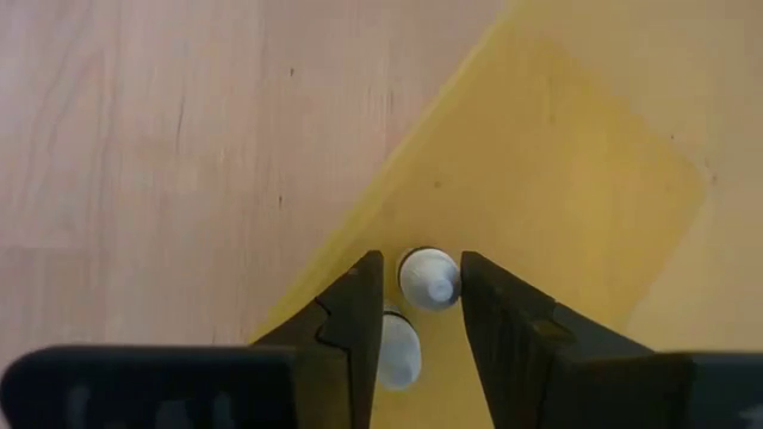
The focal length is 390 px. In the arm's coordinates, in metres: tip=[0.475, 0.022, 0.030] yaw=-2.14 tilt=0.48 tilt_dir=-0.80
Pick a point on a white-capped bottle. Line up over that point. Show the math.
White-capped bottle: at (428, 278)
Spot straight below the gripper: (419, 280)
Gap right in the image ≈ 0.002 m
Gap up in the image ≈ 0.001 m
Image right, in the arm's axes = (cos(yaw), sin(yaw)) = (cos(-2.14), sin(-2.14)) = (-0.539, -0.842)
Image up, in the arm's axes = (-sin(yaw), cos(yaw)) = (0.842, -0.539)
Move = gap right × image right + gap up × image up = 0.002 × (-0.539, -0.842) + 0.001 × (0.842, -0.539) = (0.000, -0.002) m
Target = tip + move = (0.475, 0.022) + (0.000, -0.002) = (0.475, 0.020) m
Length of the move = √(0.000² + (-0.002)²) = 0.002 m
Lined up to begin with (within 0.02 m)? 0.002 < 0.02, so yes
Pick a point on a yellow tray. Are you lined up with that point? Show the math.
Yellow tray: at (560, 179)
Spot straight below the gripper: (419, 280)
Gap right in the image ≈ 0.064 m
Gap up in the image ≈ 0.037 m
Image right, in the arm's axes = (cos(yaw), sin(yaw)) = (cos(-2.14), sin(-2.14)) = (-0.539, -0.842)
Image up, in the arm's axes = (-sin(yaw), cos(yaw)) = (0.842, -0.539)
Move = gap right × image right + gap up × image up = 0.064 × (-0.539, -0.842) + 0.037 × (0.842, -0.539) = (-0.003, -0.074) m
Target = tip + move = (0.475, 0.022) + (-0.003, -0.074) = (0.472, -0.052) m
Length of the move = √((-0.003)² + (-0.074)²) = 0.074 m
Lined up (within 0.02 m)? 0.074 ≥ 0.02, so no
